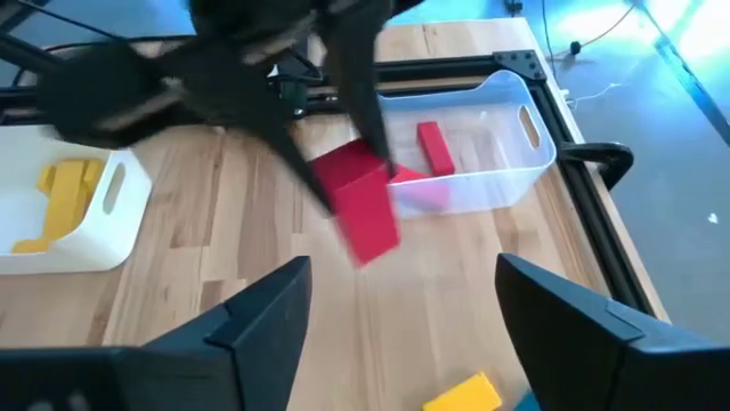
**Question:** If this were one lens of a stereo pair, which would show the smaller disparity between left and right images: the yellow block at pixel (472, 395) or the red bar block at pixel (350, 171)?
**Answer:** the yellow block

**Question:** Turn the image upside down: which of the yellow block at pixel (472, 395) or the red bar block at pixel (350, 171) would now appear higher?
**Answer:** the yellow block

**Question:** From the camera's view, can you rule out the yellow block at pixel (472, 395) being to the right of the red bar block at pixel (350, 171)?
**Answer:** no

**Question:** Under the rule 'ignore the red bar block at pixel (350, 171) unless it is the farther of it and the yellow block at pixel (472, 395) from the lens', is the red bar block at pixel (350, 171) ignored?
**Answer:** yes

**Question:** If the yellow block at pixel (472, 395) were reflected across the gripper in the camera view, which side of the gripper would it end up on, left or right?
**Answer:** left

